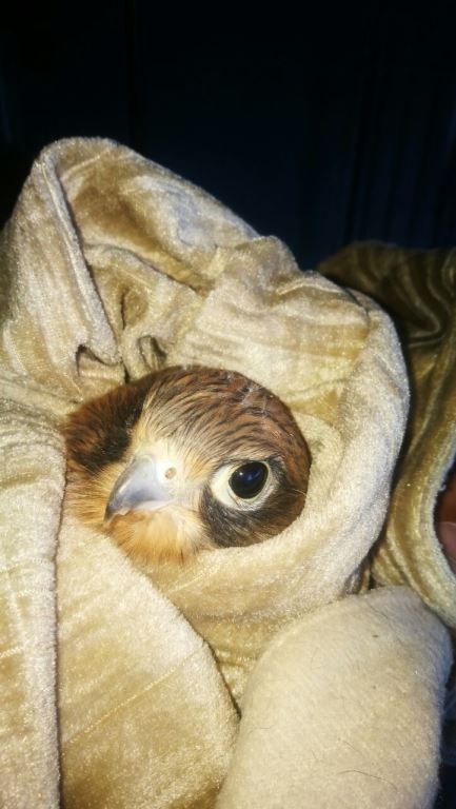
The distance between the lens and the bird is 13.9 centimetres.
